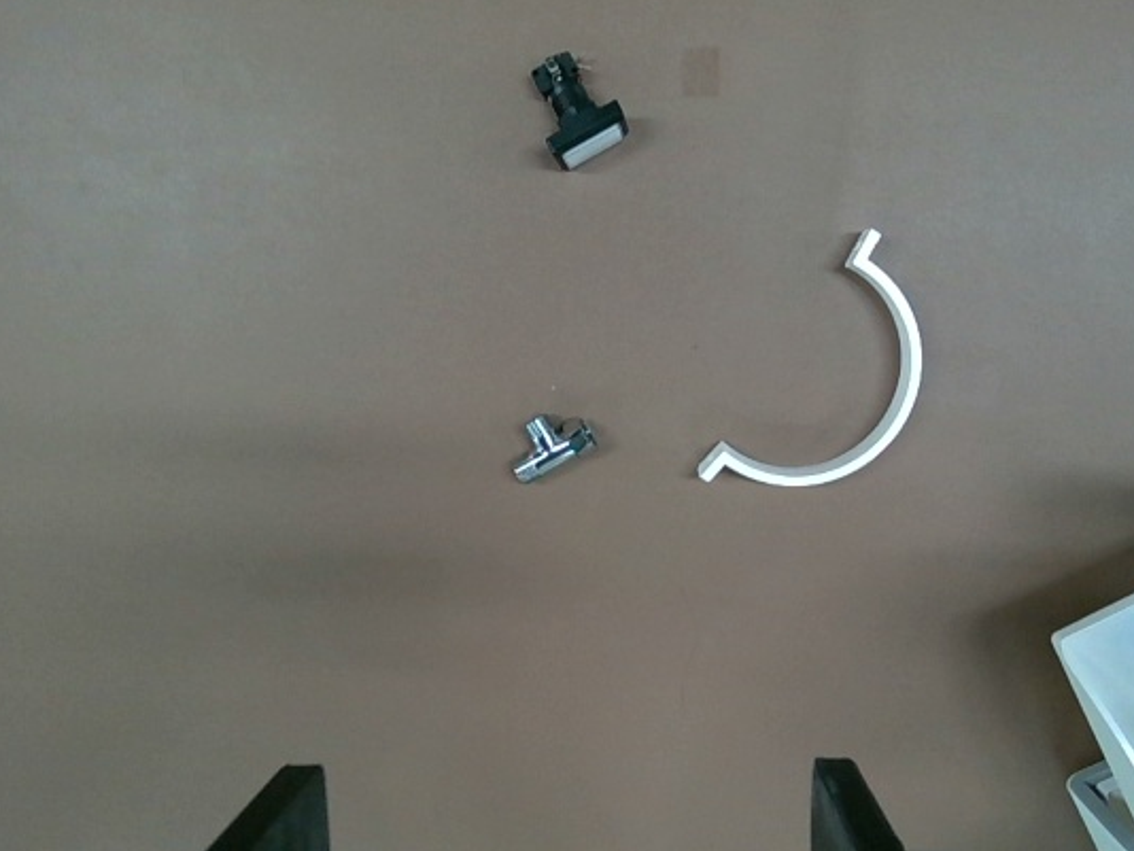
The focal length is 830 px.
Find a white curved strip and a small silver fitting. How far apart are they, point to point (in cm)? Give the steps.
White curved strip: at (720, 459), depth ≈ 55.0 cm
Small silver fitting: at (565, 440), depth ≈ 55.3 cm
Gap in the image plane ≈ 10.4 cm
Depth gap = 55.3 − 55.0 = 0.3 cm
Distance = √(gap in the image plane² + depth gap²) = √(10.4² + 0.3²) = 10.4 cm
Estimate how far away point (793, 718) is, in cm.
61.0
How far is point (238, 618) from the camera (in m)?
0.61
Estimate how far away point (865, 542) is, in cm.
57.9
